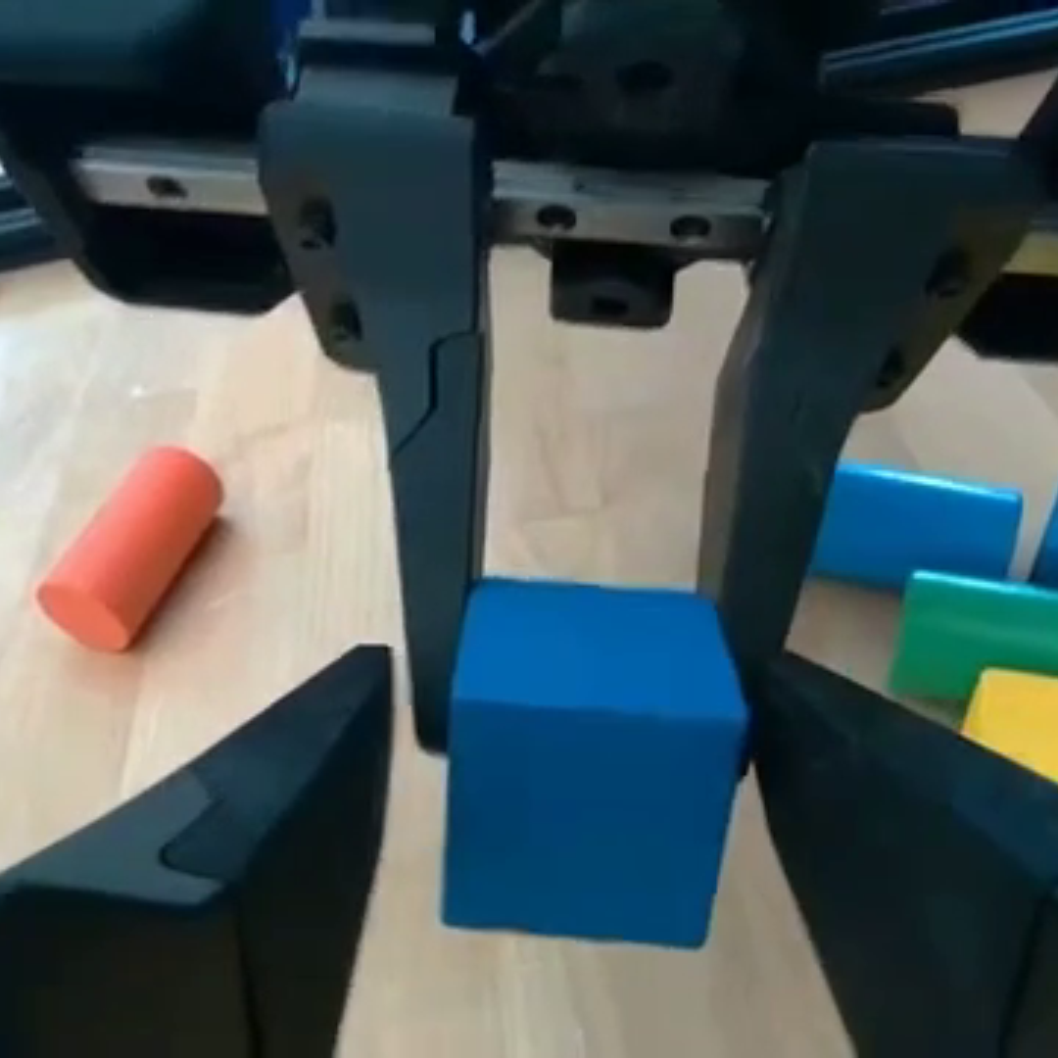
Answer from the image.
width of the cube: 2.9 cm
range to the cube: 9.3 cm
